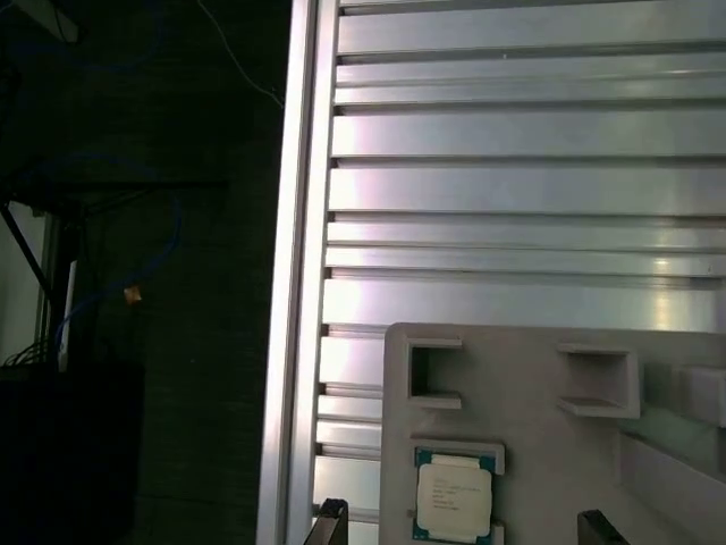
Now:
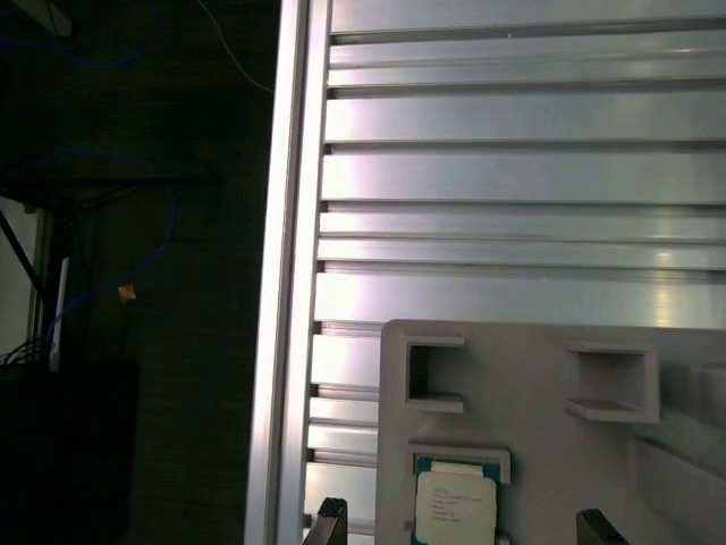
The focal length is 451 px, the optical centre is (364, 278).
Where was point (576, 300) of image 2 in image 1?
[567, 304]
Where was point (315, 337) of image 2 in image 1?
[323, 339]
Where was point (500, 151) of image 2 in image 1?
[496, 165]
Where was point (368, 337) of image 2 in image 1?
[373, 339]
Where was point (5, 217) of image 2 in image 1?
[14, 220]
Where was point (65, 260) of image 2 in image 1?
[73, 263]
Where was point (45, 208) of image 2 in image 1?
[53, 211]
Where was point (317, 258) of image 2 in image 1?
[324, 265]
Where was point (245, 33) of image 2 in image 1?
[249, 39]
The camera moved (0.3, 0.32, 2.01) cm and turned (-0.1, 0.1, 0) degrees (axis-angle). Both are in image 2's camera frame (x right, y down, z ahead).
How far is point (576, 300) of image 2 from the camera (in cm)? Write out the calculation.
In image 1: (567, 304)
Lens distortion: small
Without the rotation = (567, 304) rotated by (0.1, -0.1, 0) degrees = (566, 303)
Disparity in x = 566 - 576 = -10 px
Pixels from centre = 566 - 364 = 202 px
Depth = (focal length * move right - pixels from centre * move ahead) / disparity = (451 * 0.3 - 202 * 2.01) / (-10) = (135.3 - 406.02) / (-10) = -270.72 / (-10) = 27.1 cm
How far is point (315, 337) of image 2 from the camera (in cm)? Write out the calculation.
In image 1: (323, 339)
Lens distortion: small
Without the rotation = (323, 339) rotated by (0.1, -0.1, 0) degrees = (322, 338)
Disparity in x = 322 - 315 = 7 px, too small to triangulate
Depth ≈ 28.5 cm
